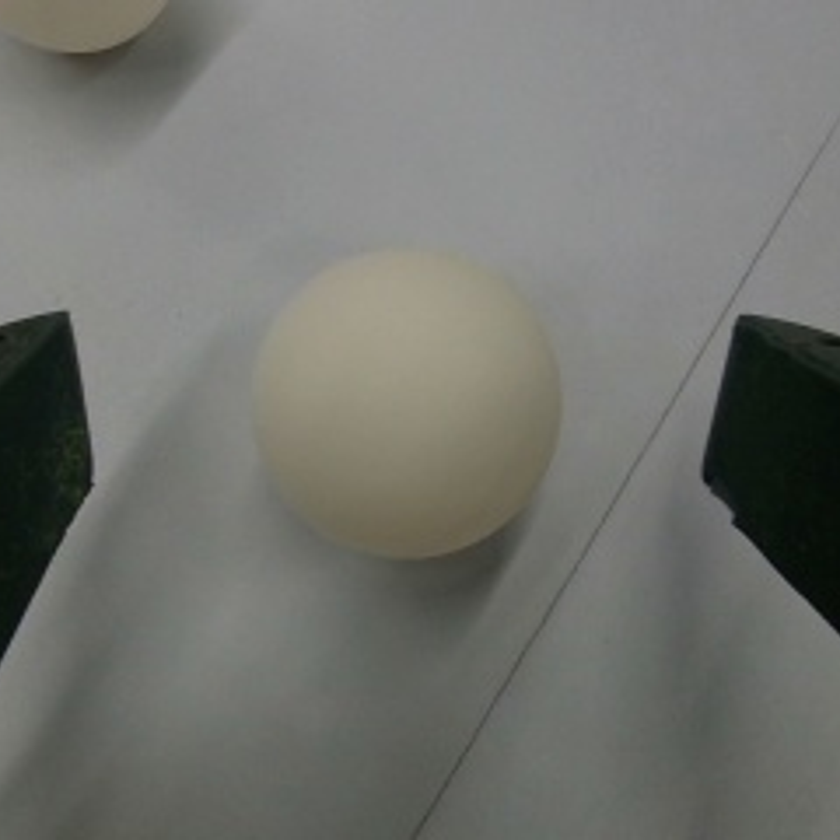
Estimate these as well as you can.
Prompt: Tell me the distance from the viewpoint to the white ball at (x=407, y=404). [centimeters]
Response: The camera is 8.4 cm from the white ball at (x=407, y=404).

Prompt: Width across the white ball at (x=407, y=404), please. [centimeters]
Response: Looks like 3.7 cm.

